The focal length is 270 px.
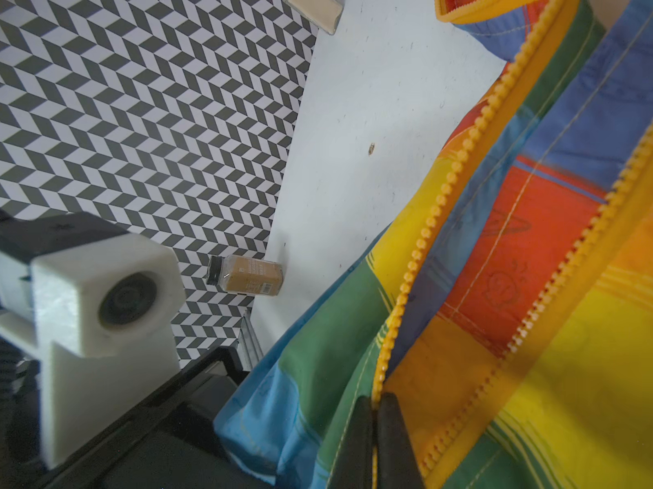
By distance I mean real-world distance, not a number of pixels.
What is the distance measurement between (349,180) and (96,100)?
1.530 ft

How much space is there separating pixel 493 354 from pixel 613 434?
1.43 inches

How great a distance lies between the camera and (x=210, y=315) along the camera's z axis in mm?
678

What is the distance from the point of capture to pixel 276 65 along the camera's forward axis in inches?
25.14

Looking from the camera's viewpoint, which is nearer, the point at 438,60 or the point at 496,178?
the point at 496,178

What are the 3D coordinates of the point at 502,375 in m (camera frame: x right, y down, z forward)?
(0.064, 0.045, 0.089)

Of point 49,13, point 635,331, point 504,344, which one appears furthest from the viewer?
point 49,13

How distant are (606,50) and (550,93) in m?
0.023

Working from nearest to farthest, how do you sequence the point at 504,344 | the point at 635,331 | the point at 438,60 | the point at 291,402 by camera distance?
the point at 635,331
the point at 504,344
the point at 291,402
the point at 438,60

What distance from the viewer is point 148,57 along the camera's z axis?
1.792ft

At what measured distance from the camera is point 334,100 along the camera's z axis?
45.3 cm

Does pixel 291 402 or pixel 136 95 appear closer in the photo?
pixel 291 402

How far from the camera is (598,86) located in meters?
0.073

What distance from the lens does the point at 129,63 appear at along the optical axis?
0.537m

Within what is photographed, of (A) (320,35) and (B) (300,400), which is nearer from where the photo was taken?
(B) (300,400)

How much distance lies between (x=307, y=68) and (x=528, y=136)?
2.260 feet

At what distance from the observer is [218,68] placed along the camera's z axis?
597 mm

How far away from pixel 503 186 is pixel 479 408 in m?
0.077

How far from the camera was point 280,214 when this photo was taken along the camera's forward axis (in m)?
0.625

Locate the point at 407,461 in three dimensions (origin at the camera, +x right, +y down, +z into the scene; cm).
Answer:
(1.9, 4.7, 5.9)

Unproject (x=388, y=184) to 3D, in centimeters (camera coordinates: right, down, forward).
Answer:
(6.8, -5.8, 28.1)

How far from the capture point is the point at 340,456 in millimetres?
64

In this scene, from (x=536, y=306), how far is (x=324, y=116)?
47.1 centimetres
